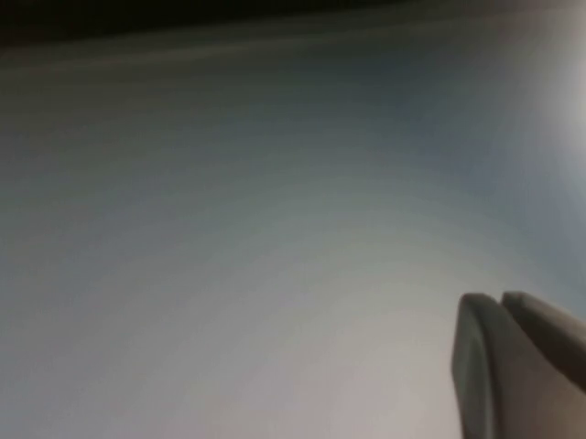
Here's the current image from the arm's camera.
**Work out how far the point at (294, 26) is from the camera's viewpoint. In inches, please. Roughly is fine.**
28 inches

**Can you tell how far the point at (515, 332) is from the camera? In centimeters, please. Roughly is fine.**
8 centimeters

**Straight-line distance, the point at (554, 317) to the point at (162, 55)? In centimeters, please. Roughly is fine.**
63 centimeters

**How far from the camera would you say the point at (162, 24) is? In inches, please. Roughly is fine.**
26 inches

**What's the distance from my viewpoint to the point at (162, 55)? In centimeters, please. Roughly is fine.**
66 centimeters

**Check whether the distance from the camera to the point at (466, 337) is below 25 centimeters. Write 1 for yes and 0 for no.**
1

